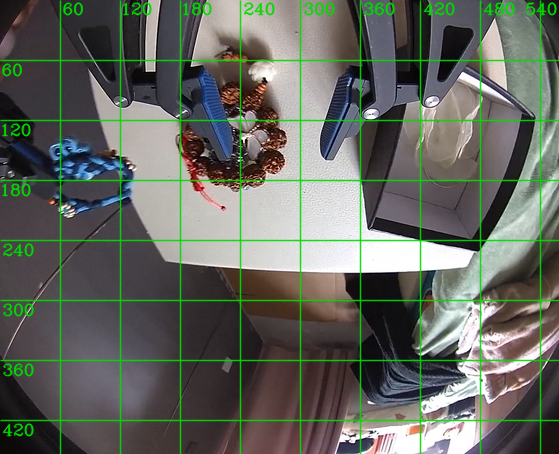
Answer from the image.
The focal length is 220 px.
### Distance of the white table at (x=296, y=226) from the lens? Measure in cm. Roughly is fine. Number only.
21

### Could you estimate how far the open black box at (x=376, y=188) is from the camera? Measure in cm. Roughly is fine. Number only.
12

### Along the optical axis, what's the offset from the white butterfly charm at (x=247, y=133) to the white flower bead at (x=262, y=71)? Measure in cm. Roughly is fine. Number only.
-2

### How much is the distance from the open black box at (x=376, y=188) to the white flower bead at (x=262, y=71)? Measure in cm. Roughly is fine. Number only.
11

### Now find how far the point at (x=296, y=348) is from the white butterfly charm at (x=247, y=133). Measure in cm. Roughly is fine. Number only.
155

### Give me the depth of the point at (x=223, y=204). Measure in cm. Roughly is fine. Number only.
22

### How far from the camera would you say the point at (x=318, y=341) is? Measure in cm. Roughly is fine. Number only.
125

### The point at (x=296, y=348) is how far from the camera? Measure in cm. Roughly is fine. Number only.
130

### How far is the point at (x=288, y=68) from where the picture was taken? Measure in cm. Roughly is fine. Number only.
13

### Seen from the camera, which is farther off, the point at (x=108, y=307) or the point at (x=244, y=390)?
point at (x=244, y=390)

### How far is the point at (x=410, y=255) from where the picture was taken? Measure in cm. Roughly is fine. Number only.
19

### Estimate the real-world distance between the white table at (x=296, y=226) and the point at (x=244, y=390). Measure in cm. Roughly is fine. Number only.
148

